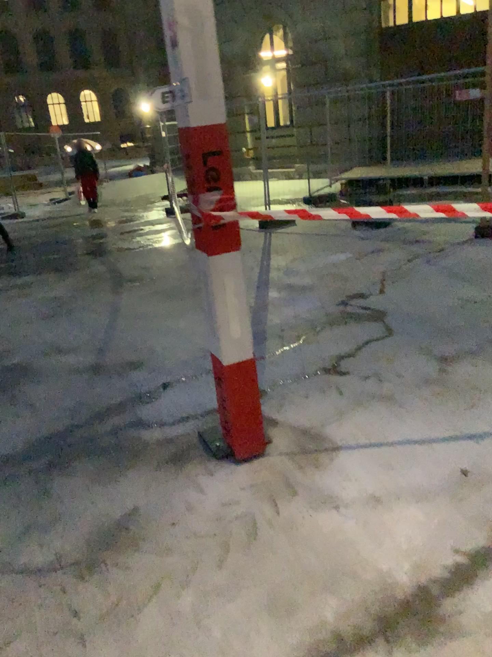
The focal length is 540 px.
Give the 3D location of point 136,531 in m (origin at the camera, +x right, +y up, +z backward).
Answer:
(-0.44, -0.85, -2.20)

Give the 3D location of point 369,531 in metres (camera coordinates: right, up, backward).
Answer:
(0.48, -0.81, -2.11)

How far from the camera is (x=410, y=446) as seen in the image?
2.63 metres

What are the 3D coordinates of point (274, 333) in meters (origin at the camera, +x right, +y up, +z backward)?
(0.23, -0.10, -4.28)

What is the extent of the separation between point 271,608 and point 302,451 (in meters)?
0.93

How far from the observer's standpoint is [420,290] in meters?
4.96

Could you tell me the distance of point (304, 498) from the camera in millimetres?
2322

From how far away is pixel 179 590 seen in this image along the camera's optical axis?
1898 mm

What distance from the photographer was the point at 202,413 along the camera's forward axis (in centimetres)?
312

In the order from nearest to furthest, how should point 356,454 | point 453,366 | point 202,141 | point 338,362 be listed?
point 202,141 < point 356,454 < point 453,366 < point 338,362

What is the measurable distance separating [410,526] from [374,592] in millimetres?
377

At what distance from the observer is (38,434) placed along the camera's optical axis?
3.03 meters

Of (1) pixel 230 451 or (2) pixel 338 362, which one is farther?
(2) pixel 338 362

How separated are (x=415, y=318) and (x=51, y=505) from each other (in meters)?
3.04

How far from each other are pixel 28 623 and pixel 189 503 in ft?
2.48

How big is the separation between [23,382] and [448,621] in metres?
2.98

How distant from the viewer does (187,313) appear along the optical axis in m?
4.81

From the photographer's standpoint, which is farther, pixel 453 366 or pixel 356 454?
pixel 453 366

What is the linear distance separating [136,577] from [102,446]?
38.8 inches

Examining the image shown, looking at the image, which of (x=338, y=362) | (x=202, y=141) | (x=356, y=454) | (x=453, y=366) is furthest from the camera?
(x=338, y=362)

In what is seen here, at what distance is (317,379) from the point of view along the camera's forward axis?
343 cm

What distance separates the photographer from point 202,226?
2.27 metres

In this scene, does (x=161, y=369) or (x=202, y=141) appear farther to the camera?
(x=161, y=369)
